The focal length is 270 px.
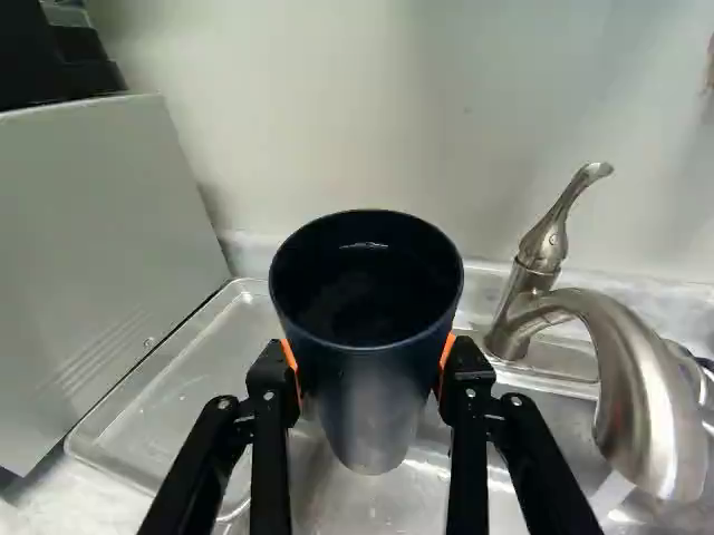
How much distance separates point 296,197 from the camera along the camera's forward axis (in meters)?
0.45

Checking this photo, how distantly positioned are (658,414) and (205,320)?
52.9cm

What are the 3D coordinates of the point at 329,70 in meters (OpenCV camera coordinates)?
(-0.048, -0.264, 0.336)

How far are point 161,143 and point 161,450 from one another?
373mm

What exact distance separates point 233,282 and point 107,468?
304mm

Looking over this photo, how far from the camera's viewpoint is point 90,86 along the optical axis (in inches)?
11.15

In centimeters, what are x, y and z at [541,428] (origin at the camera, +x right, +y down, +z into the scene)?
(7.0, 6.1, 10.6)

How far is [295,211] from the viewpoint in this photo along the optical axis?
468mm

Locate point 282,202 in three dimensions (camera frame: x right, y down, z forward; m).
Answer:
(-0.148, -0.132, 0.465)

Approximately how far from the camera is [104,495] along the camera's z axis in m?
0.26

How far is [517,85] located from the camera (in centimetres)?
30.1

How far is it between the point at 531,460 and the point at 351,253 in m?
0.12

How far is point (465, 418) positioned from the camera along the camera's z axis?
0.11 m

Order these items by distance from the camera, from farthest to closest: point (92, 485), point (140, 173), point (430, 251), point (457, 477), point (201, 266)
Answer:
1. point (201, 266)
2. point (140, 173)
3. point (92, 485)
4. point (430, 251)
5. point (457, 477)

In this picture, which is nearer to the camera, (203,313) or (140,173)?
(140,173)

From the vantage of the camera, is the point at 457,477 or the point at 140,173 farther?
the point at 140,173

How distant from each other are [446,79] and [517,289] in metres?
0.26

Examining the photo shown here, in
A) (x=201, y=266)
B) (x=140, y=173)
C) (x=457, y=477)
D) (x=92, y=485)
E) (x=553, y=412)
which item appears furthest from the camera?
(x=201, y=266)

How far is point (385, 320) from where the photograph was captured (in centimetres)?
15.7

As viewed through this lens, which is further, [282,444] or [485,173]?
[485,173]

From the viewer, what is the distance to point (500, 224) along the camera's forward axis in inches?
15.65

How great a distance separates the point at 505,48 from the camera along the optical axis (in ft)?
0.94

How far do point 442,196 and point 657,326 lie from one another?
38.4cm
